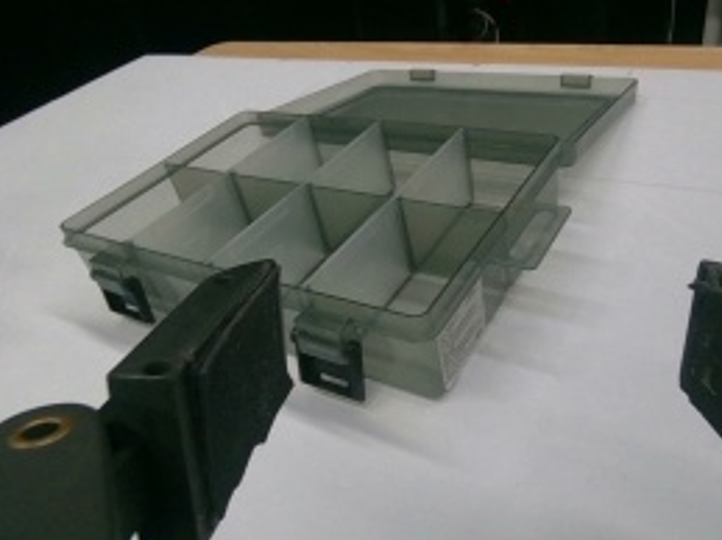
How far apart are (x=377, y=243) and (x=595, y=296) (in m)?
0.09

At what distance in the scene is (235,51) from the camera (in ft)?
2.22

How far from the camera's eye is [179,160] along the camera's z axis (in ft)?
1.11

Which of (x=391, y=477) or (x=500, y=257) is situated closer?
(x=391, y=477)

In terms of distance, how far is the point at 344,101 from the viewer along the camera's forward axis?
44.8cm

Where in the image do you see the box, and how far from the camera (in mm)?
(321, 212), 282 mm

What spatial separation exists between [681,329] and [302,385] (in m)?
0.14

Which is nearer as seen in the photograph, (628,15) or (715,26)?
(715,26)

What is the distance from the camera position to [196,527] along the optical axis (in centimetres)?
7.1

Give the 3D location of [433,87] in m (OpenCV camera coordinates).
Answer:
(0.053, -0.132, 0.437)

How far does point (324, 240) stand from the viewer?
0.29 m

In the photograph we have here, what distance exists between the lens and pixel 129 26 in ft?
3.77

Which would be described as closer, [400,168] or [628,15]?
[400,168]

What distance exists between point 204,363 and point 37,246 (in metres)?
0.35

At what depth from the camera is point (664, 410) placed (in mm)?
185

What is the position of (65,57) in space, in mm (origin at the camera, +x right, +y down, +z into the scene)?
(-482, -352, 1072)

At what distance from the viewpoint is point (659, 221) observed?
0.26 m

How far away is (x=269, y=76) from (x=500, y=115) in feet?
0.81
